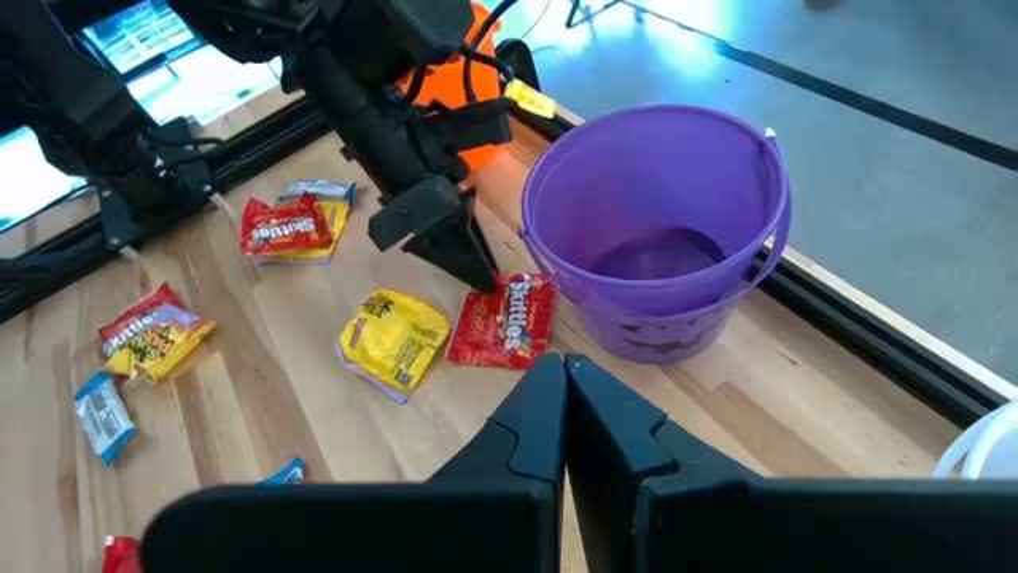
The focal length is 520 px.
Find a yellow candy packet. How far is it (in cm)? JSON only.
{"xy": [393, 335], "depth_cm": 39.3}
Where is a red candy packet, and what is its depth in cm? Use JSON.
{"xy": [503, 327], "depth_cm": 38.9}
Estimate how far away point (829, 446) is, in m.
0.299
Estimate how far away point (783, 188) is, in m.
0.268
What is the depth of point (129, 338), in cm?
45.2
